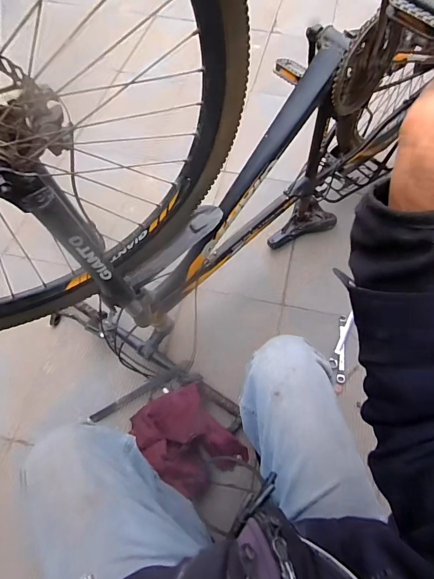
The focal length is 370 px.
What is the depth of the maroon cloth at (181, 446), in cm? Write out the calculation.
Edge pixels: (142, 406), (207, 490)
Physical size ≈ 24.4 cm
Apparent size = √((207 − 142)² + (490 − 406)²) = 106 px
Distance = focal length × physical size / apparent size = 370 × 24.4 / 106 = 85.2 cm
